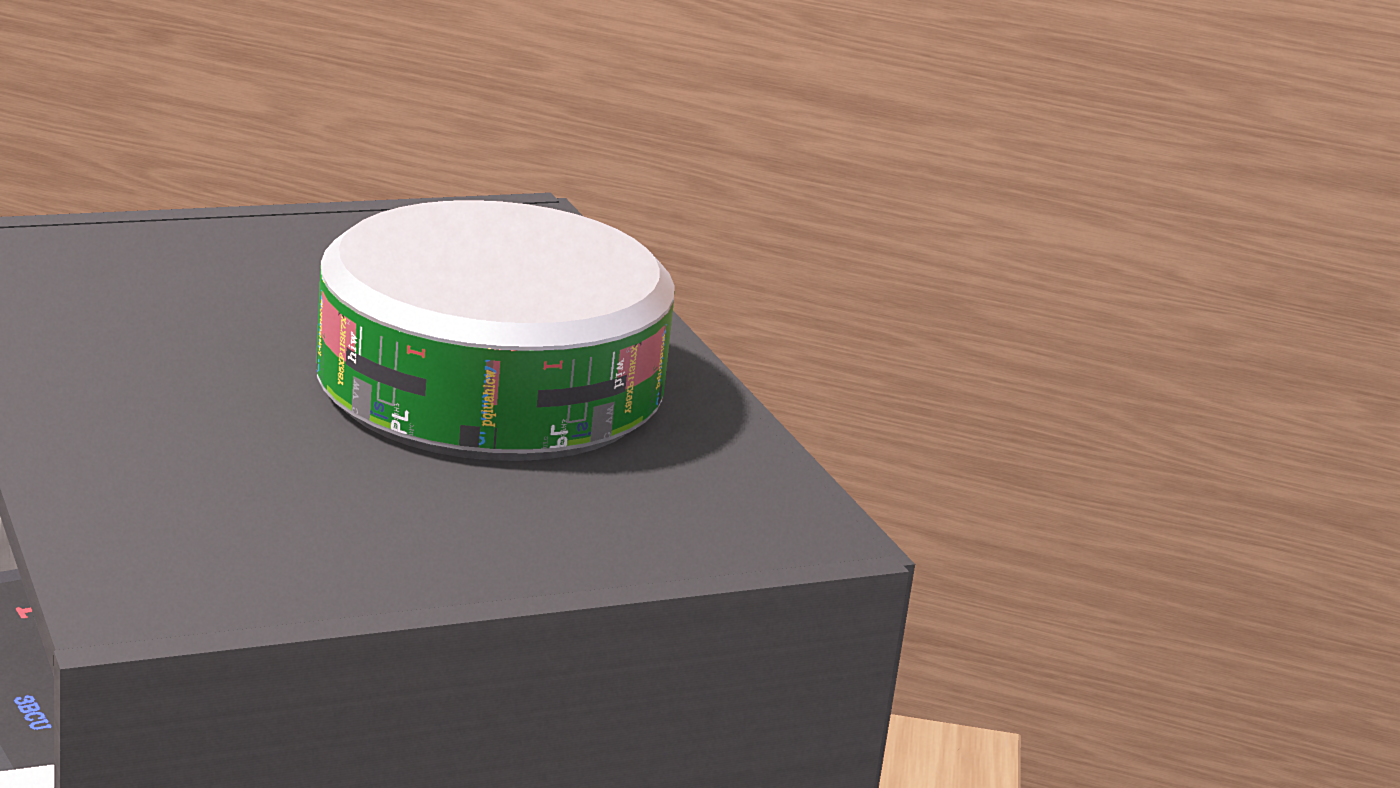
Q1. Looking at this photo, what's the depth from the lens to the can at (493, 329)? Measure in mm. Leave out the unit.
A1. 561

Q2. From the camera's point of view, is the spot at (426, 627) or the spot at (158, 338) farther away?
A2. spot at (158, 338)

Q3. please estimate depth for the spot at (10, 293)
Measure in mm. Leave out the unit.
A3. 633

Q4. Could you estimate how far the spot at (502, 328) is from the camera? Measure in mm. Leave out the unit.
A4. 561

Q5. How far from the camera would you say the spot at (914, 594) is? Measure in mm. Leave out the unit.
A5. 2677

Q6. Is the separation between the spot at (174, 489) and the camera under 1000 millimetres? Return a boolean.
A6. true

